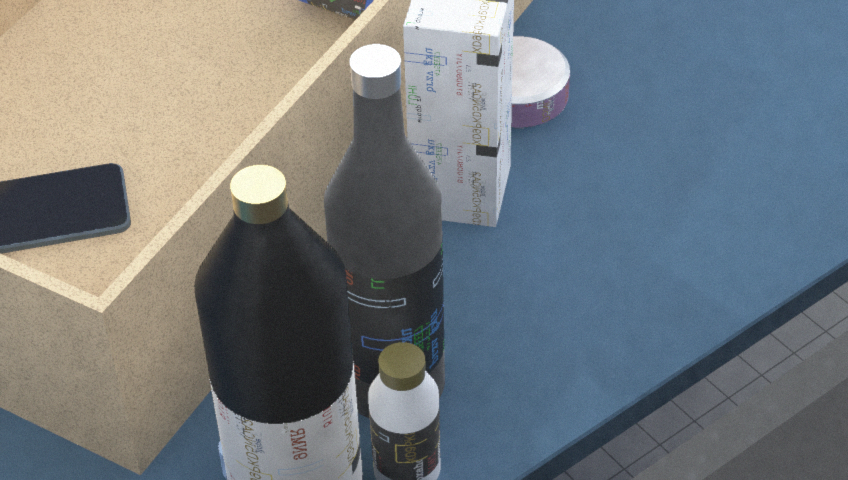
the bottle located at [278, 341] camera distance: 1.0 m.
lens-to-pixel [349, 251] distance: 1.1 m.
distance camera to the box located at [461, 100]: 1.2 m.
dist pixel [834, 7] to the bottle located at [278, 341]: 0.8 m.
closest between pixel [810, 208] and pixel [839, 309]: Pixel [810, 208].
